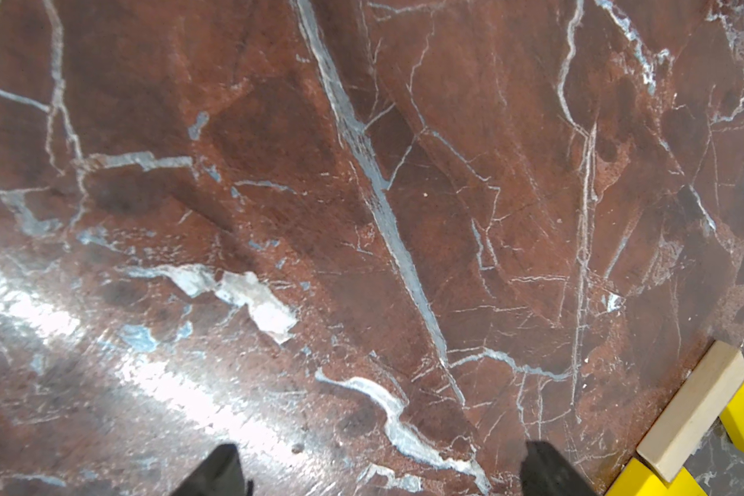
- the tan block at pixel (719,374) span: 9.1 centimetres
- the tan block at pixel (719,374) width: 3.0 centimetres
